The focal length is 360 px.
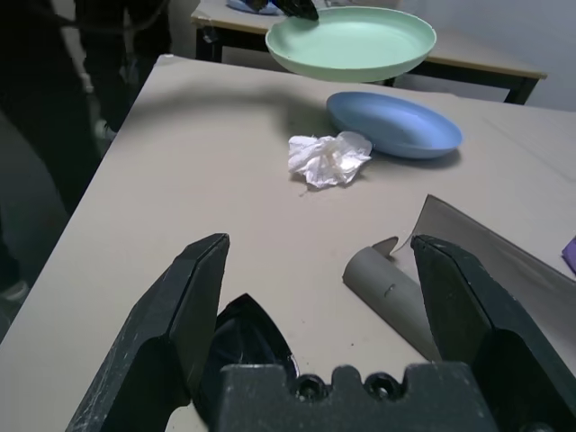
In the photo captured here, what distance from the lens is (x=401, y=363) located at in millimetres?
211

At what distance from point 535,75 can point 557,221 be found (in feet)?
3.547

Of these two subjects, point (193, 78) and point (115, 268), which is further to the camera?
point (193, 78)

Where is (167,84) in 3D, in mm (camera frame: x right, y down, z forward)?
(-162, -181, 489)

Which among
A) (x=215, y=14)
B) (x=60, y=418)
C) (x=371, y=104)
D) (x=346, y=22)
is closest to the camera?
(x=60, y=418)

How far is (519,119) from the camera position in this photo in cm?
70.3

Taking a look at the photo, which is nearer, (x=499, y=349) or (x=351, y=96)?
(x=499, y=349)

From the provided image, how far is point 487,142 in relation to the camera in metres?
0.557

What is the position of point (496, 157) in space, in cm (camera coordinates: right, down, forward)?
(30.8, -8.4, 51.3)

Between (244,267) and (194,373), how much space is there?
158 mm

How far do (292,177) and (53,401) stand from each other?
0.258 metres

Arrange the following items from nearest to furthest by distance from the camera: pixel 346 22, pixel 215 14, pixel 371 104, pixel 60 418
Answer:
pixel 60 418 < pixel 346 22 < pixel 371 104 < pixel 215 14

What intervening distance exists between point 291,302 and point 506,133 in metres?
0.577

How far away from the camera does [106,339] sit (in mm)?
185

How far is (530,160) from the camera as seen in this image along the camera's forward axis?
0.529 meters

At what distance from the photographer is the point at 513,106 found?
0.777m

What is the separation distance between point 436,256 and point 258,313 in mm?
121

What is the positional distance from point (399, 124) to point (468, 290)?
488mm

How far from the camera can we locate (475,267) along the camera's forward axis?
0.097 meters

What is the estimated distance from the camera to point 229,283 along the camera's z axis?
233 mm

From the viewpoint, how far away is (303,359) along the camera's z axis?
20.0 cm

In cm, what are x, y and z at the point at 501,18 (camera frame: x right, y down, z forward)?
(102.0, -92.3, 165.8)

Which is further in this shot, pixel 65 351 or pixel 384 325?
pixel 384 325
